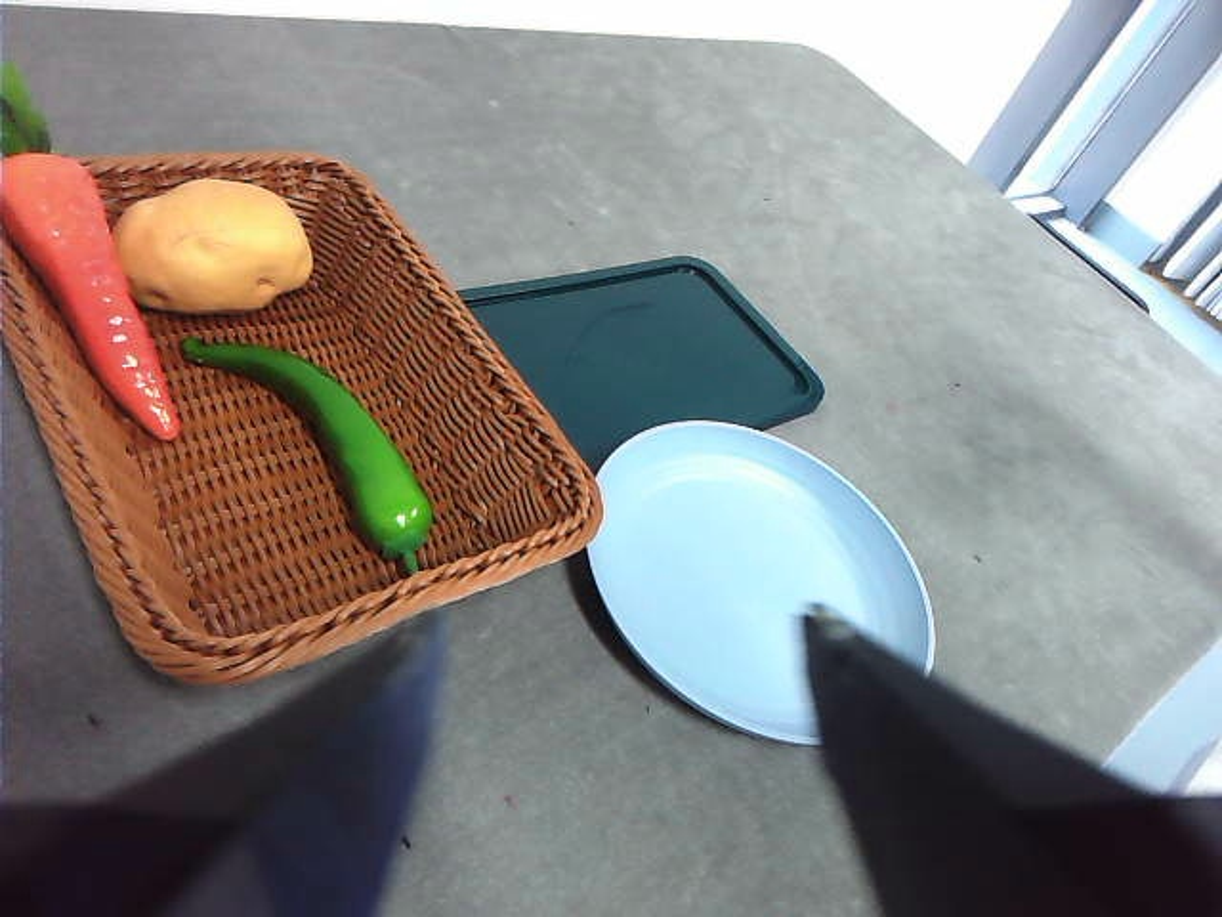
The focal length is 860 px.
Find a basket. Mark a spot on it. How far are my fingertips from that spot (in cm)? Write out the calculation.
Where the fingertips would meet: at (624, 635), depth ≈ 13.3 cm
Basket: at (501, 512), depth ≈ 41.5 cm
Ahead = object depth - fingertip depth = 41.5 - 13.3 = 28.2 cm
Right of the fingertips ≈ -6.0 cm
Down from the fingertips ≈ -0.1 cm
Total distance = sqrt(ahead^2 + right^2 + down^2) = sqrt(28.2^2 + (-6.0)^2 + (-0.1)^2) = 28.8 cm
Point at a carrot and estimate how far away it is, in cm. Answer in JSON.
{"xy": [86, 277], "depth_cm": 37.4}
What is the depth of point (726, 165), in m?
0.80
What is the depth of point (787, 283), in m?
0.70
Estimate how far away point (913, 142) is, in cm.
100.6
